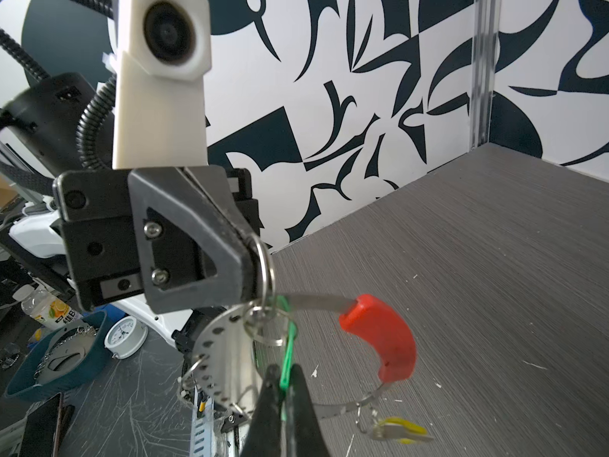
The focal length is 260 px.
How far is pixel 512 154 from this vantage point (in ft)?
2.134

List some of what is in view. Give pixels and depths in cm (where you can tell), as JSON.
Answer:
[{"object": "small silver ring", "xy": [267, 272]}, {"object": "flecked dark woodgrain table", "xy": [507, 257], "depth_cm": 46.7}, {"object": "thin grey red-sleeved metal keyring", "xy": [381, 336]}, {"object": "green-headed plastic key", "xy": [289, 348]}]

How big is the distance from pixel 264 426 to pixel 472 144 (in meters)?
0.888

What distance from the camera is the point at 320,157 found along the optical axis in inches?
26.35

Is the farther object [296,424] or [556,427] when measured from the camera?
[556,427]

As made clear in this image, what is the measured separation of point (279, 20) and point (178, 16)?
19.30 inches

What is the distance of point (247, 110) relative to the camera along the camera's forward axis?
22.06 inches

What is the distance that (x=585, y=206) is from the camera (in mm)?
492

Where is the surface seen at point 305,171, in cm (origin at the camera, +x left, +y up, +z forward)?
(0.1, 14.0, 67.4)

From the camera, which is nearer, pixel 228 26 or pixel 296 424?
pixel 296 424

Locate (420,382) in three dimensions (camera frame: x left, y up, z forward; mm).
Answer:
(-162, -203, 374)

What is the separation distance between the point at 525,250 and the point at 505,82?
405 mm

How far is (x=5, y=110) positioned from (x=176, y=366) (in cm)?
51.9

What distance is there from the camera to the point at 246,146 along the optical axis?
598mm

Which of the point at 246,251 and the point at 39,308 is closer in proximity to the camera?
the point at 246,251

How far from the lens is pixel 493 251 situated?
18.98 inches

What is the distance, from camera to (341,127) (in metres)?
0.645

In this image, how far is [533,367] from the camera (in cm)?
35.0
